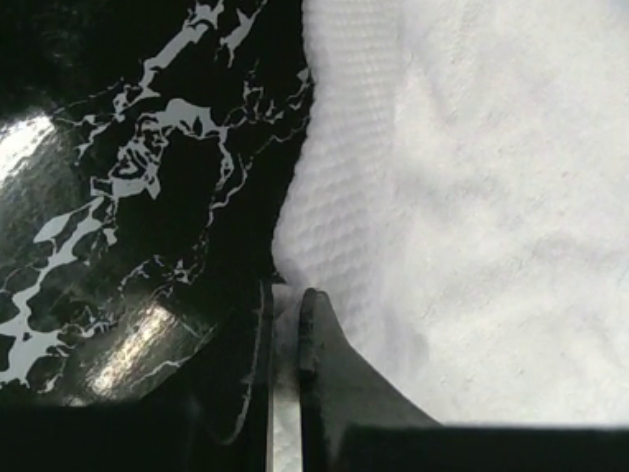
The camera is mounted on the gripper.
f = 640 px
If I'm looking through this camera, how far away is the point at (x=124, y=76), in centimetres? 23.6 centimetres
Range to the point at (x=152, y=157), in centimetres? 25.4 centimetres
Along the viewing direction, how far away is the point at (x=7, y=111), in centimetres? 22.0 centimetres
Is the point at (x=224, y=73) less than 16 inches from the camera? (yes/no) yes
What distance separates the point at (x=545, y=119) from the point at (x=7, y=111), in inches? 10.9 inches
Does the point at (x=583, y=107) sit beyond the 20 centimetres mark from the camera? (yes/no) yes
